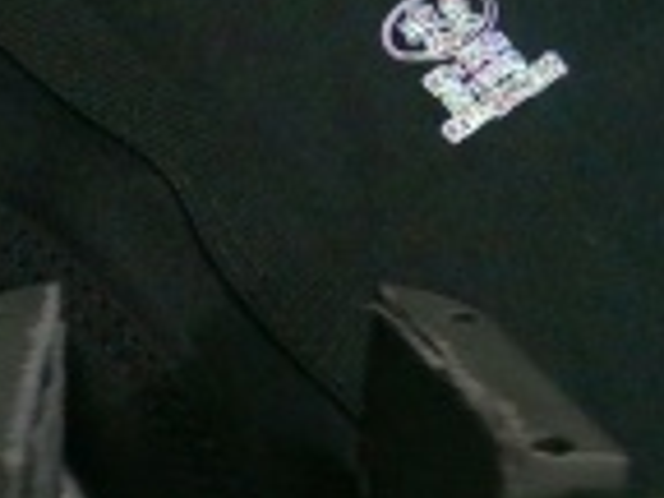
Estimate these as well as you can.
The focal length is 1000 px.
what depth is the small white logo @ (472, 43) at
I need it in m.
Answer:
Somewhere near 0.162 m.
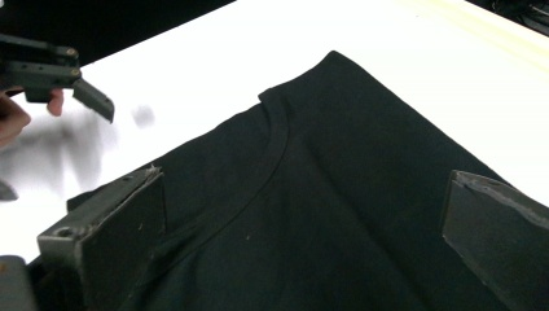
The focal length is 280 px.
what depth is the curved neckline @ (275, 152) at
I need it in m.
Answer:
Somewhere near 0.255 m.
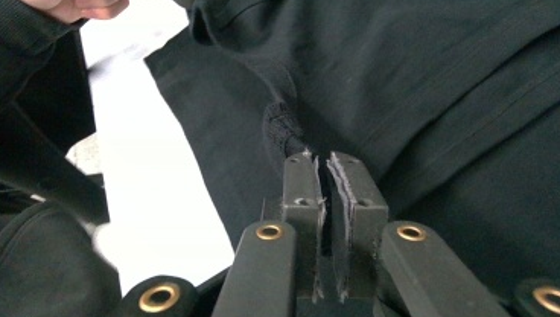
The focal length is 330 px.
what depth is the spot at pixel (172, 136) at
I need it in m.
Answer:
Somewhere near 0.254 m.
